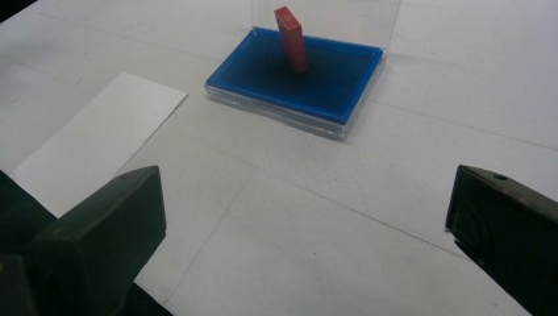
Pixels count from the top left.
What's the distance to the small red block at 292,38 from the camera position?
about 21.2 cm
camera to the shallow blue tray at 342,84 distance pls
about 22.5 cm
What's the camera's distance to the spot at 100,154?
about 25.7 cm
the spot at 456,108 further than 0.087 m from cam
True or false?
true
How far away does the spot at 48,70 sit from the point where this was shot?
about 35.6 cm
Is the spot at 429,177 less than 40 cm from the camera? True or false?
true
